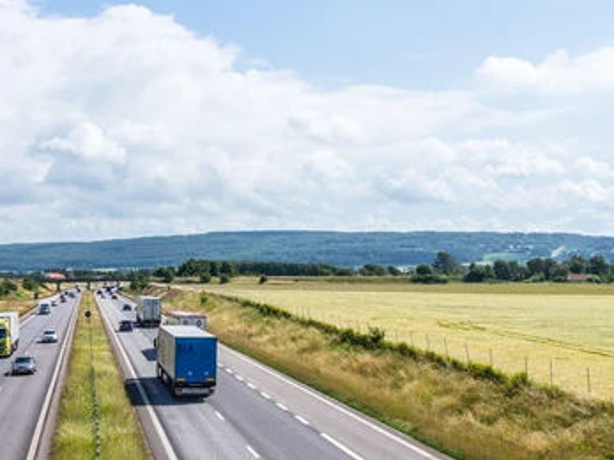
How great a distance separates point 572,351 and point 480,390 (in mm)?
19860

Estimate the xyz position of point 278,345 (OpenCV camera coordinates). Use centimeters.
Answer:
(-248, 996, 6717)

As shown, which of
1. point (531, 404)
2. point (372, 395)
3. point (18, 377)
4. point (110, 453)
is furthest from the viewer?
point (18, 377)

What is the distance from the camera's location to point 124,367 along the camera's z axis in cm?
5485

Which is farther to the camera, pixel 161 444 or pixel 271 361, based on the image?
pixel 271 361

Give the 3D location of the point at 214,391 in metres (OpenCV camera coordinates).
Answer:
(-5.18, 9.10, 43.62)

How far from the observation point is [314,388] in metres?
44.6

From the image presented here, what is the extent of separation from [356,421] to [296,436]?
4075 mm

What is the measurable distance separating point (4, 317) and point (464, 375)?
3979cm

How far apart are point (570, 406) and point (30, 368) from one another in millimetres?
34149

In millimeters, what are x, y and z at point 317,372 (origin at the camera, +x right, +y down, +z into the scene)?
(621, 9065, 49865)

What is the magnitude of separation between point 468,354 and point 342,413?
55.2 ft

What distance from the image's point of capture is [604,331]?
7154 cm

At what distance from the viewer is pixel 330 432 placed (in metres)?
32.3

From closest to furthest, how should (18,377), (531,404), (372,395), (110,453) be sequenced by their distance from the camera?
1. (110,453)
2. (531,404)
3. (372,395)
4. (18,377)

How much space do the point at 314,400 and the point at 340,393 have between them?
1.93 m

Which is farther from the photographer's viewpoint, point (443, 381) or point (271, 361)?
point (271, 361)

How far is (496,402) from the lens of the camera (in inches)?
1442

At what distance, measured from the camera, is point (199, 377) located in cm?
4049

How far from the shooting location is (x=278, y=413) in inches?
1449

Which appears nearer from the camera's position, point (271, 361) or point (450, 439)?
point (450, 439)

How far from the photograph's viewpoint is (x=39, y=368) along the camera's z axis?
178 feet

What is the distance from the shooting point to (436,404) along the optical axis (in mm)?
38498
